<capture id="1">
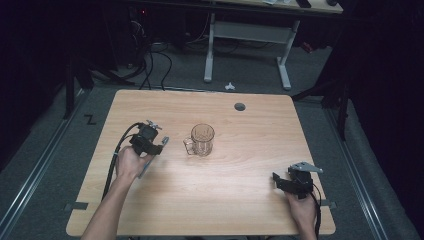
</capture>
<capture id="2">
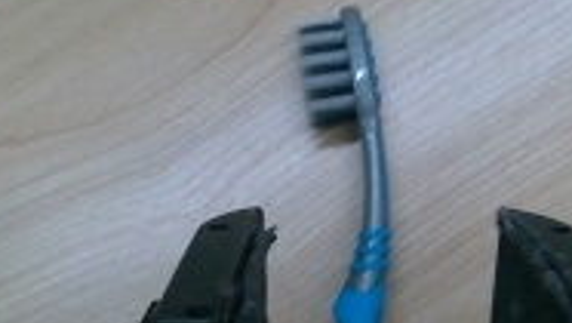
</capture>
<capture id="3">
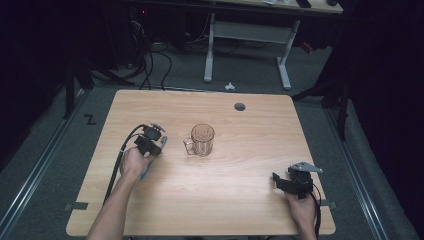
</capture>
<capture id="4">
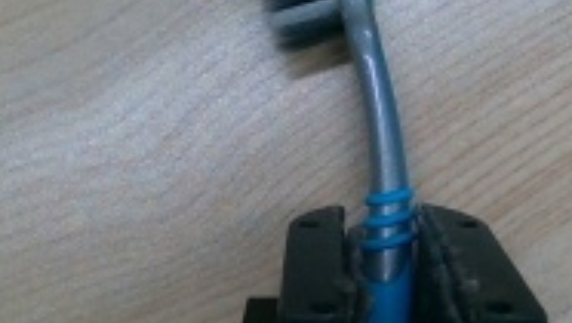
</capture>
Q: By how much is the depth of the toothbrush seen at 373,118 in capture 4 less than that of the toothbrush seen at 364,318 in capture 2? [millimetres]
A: 35 mm
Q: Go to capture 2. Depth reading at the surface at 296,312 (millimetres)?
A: 152 mm
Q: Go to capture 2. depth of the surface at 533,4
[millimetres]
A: 167 mm
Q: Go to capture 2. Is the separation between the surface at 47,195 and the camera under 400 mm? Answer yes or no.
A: yes
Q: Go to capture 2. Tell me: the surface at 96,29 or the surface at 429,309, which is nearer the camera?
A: the surface at 429,309
